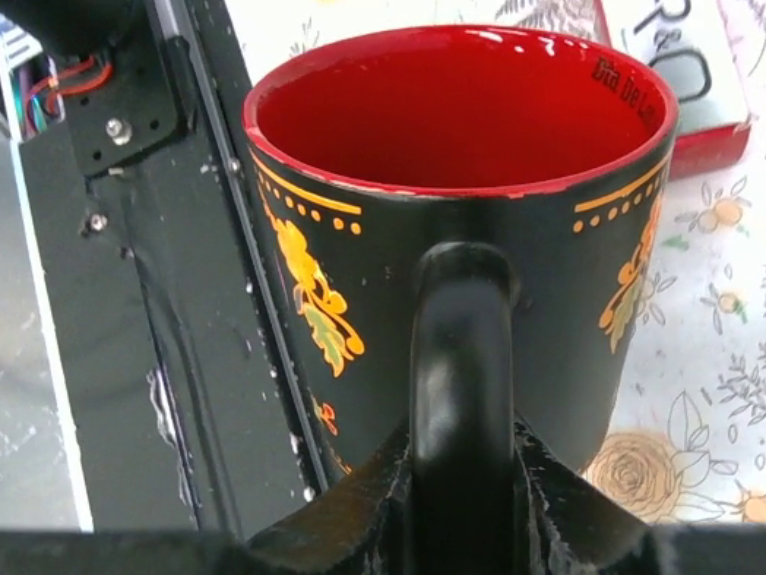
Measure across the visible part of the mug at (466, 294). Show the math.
Actual size ≈ 8.9 cm
Endpoints: (283, 259), (631, 327)
Apparent size = √((631 - 283)² + (327 - 259)²) = 355 px
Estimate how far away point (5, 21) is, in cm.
41.7
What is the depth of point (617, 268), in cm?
14.4
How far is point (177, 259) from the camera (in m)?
0.348
